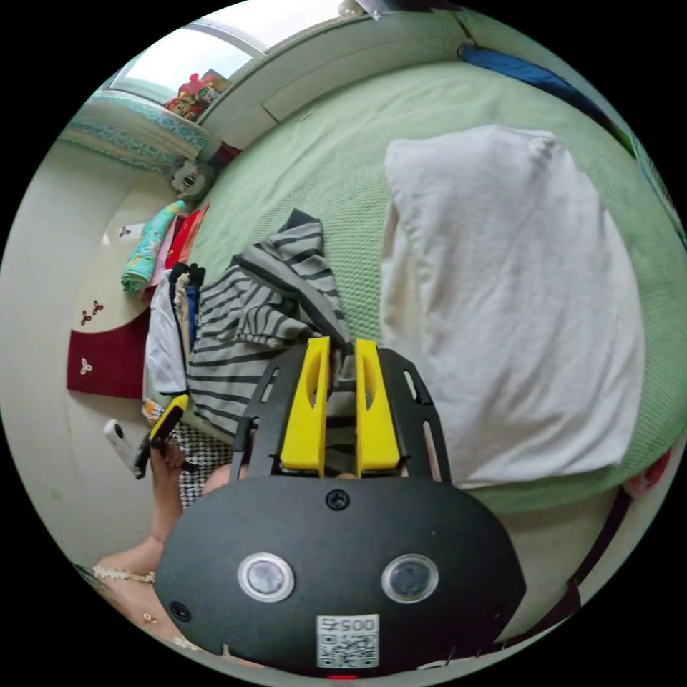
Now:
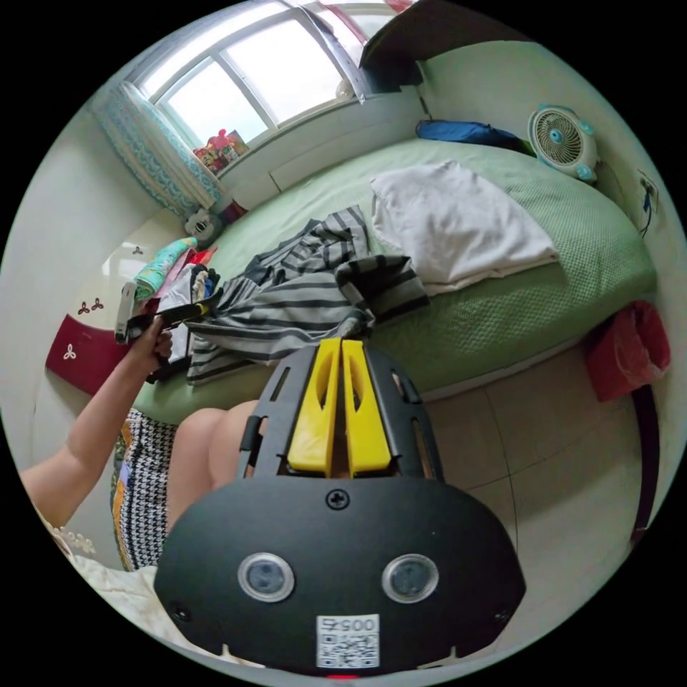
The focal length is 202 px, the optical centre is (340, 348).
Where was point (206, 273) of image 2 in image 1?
[186, 275]
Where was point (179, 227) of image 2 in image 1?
[166, 186]
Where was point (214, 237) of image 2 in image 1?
[206, 188]
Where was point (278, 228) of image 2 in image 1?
[265, 202]
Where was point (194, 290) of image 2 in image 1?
[176, 306]
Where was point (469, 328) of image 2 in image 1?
hidden
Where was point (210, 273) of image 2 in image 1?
[192, 273]
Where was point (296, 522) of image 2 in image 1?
on the gripper
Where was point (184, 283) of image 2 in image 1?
[167, 300]
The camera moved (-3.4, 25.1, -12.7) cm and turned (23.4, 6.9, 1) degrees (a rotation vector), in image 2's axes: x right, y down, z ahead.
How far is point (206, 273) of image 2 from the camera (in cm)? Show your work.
Match in image 1: (186, 275)
Lens distortion: too large to triangulate
Depth ≈ 58.5 cm
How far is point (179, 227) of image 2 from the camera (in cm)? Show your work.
Match in image 1: (166, 186)
Lens distortion: too large to triangulate
Depth ≈ 114.8 cm
